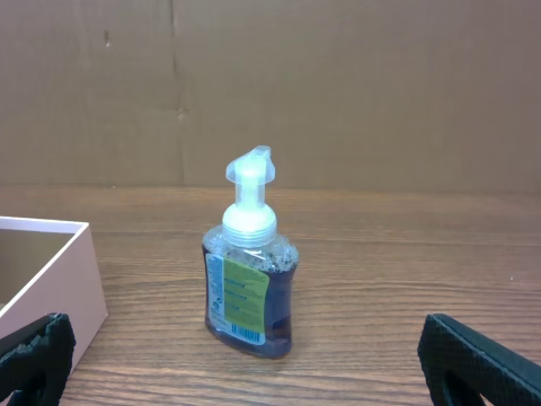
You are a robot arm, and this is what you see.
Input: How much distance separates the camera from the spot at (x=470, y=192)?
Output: 66.0 centimetres
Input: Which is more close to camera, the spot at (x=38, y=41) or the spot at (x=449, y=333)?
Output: The spot at (x=449, y=333)
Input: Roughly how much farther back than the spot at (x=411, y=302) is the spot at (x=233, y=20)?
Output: 12.9 centimetres
